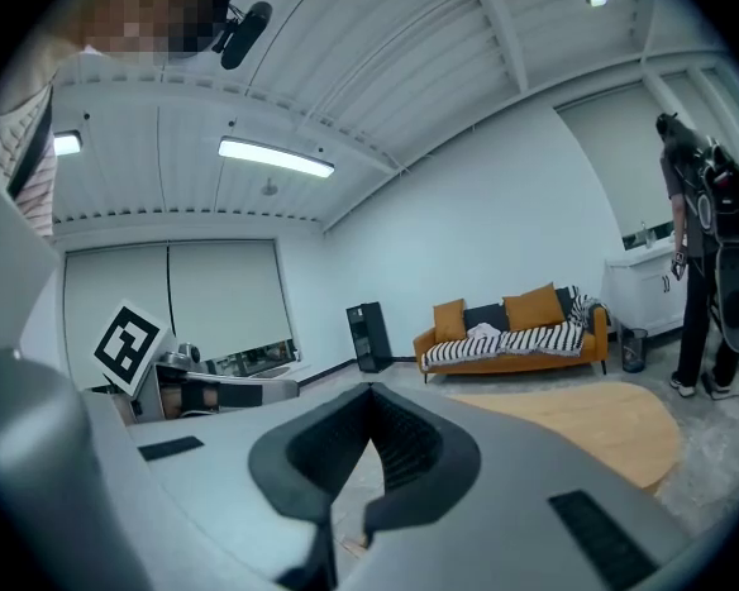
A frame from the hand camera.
Q: How far away does the spot at pixel (x=518, y=270) sit from the point where this was shot? Answer in a sentence.
A: The z-distance from the camera to the spot at pixel (x=518, y=270) is 168 cm.
Q: How far do you reckon the spot at pixel (x=291, y=172) is from the spot at pixel (x=518, y=270)? Answer in a sentence.
A: Going straight from the spot at pixel (x=291, y=172) to the spot at pixel (x=518, y=270) covers 291 cm.
Q: Where along the depth axis is the spot at pixel (x=277, y=422), counting from the camera? Answer in a sentence.
A: The estimated depth of the spot at pixel (x=277, y=422) from the camera is 8 cm.
Q: Which is closer to the camera if you compare the spot at pixel (x=291, y=172) and the spot at pixel (x=319, y=201)? Answer in a sentence.
A: In the comparison between the spot at pixel (x=291, y=172) and the spot at pixel (x=319, y=201), the closer to the camera is the spot at pixel (x=291, y=172).
Q: What's the camera depth reading for the spot at pixel (x=335, y=166)? Answer in a sentence.
A: The spot at pixel (x=335, y=166) sits 224 cm from the camera.
Q: i need the depth for the spot at pixel (x=511, y=147)
Answer in a sentence.
A: The estimated depth of the spot at pixel (x=511, y=147) from the camera is 146 cm.
Q: How far away does the spot at pixel (x=311, y=187) sit from the point where this was shot? Answer in a sentence.
A: The spot at pixel (x=311, y=187) has a depth from the camera of 257 cm.
Q: what is distance between the spot at pixel (x=335, y=166) and the spot at pixel (x=511, y=147)
Answer in a sentence.
A: distance from the spot at pixel (x=335, y=166) to the spot at pixel (x=511, y=147) is roughly 214 cm
